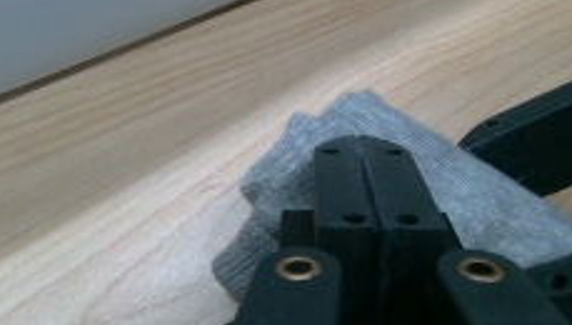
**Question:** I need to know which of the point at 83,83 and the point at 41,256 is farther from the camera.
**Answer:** point at 83,83

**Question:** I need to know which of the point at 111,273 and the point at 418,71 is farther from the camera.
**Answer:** point at 418,71

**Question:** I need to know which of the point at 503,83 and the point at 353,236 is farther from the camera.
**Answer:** point at 503,83

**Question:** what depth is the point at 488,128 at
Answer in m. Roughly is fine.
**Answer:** 0.12

